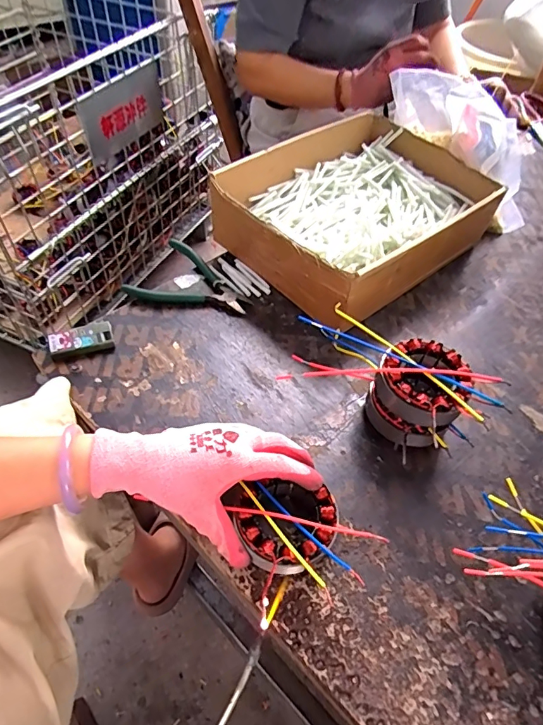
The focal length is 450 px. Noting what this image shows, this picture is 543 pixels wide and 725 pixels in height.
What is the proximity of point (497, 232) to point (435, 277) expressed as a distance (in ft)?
0.516

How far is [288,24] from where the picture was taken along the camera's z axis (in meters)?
0.881

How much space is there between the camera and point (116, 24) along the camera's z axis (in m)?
1.311

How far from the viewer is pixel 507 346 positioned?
56.3 cm

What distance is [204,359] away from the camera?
508mm

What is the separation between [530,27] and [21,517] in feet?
4.855

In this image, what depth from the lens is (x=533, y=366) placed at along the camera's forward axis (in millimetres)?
546

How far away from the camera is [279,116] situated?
3.302 ft

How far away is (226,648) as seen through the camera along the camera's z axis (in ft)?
2.556

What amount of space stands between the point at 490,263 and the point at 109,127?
778 mm

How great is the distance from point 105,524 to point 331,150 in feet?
1.905

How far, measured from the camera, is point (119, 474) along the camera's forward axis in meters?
0.325

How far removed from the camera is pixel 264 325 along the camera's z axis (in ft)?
1.802

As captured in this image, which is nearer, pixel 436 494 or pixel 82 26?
pixel 436 494

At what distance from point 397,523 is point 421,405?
0.361 ft

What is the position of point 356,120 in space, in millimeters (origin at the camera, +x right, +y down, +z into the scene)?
(121, -334, 692)

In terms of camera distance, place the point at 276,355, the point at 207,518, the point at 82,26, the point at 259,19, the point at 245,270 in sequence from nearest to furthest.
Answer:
the point at 207,518 → the point at 276,355 → the point at 245,270 → the point at 259,19 → the point at 82,26

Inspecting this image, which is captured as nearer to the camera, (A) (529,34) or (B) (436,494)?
(B) (436,494)

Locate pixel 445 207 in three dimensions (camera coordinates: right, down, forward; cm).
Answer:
(24.1, -20.6, 66.0)

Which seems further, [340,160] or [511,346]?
[340,160]

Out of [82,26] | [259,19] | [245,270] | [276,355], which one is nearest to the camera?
[276,355]

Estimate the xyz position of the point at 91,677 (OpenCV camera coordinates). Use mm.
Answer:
(-319, 560, 732)

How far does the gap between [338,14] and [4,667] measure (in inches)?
41.14
